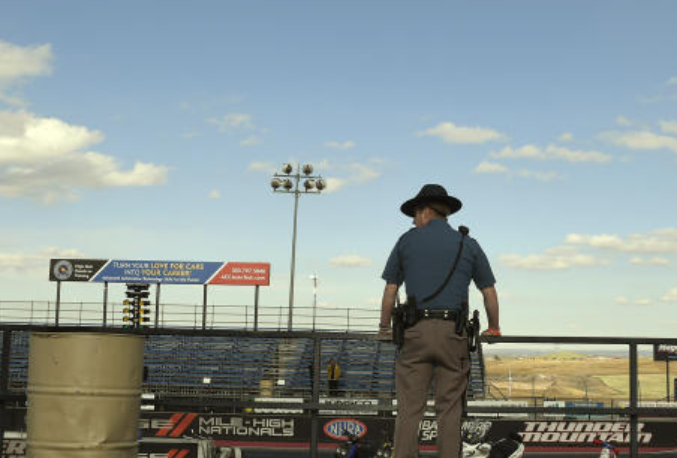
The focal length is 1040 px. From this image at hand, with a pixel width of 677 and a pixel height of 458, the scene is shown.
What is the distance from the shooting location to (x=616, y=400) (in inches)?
1689

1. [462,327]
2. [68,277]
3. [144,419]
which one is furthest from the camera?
[68,277]

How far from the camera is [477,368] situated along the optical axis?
45164 millimetres

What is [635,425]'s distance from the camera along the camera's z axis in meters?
8.19

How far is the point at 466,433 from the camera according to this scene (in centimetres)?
2026

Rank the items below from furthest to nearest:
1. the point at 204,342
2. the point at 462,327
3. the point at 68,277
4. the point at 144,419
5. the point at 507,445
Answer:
the point at 68,277 → the point at 204,342 → the point at 144,419 → the point at 507,445 → the point at 462,327

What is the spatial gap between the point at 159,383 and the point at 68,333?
34.5m

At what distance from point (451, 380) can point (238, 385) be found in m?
36.5

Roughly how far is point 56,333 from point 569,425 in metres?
19.0

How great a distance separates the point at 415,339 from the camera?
6.88 metres

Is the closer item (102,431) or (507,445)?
(102,431)

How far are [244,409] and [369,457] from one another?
670cm

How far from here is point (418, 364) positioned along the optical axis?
689 cm

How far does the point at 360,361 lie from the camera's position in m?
47.6

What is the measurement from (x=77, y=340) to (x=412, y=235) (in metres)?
2.32

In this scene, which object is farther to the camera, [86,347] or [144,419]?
[144,419]

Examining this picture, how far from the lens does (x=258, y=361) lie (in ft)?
157

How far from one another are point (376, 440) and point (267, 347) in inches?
1085

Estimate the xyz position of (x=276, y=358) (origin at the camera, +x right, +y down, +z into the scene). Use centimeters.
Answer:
(-274, 587, 4780)

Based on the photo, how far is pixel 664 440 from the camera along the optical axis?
2458 cm

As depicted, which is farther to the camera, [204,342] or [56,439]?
[204,342]

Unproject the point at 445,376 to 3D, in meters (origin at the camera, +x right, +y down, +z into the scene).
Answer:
(0.71, 0.98, 6.88)

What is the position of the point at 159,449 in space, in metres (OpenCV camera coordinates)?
(-2.83, 3.53, 17.11)
